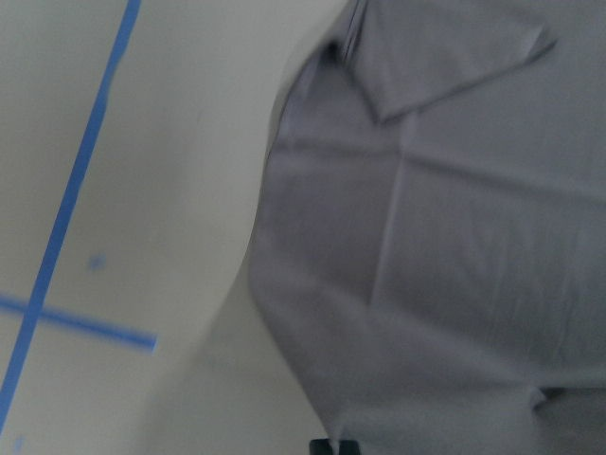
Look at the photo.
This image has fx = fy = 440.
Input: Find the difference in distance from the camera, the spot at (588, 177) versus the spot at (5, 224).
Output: 1.9 inches.
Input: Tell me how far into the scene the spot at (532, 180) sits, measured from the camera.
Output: 14.5 inches.
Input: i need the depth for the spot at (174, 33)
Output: 13.4 inches.
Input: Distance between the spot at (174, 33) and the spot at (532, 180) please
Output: 12.3 inches.
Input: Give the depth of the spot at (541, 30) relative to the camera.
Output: 14.6 inches.
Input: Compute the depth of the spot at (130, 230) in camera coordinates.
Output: 13.2 inches.
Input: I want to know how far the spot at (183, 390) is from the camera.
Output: 13.4 inches.
